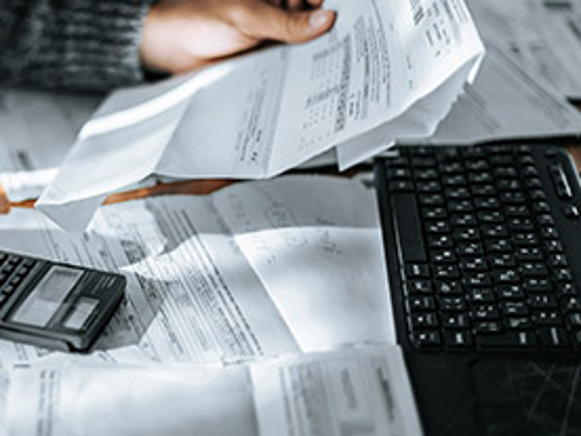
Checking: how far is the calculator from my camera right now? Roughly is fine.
96 centimeters.
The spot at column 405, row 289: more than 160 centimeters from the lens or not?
No.
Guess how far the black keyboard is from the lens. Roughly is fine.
98 centimeters.
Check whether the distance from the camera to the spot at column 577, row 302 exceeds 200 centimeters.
No.
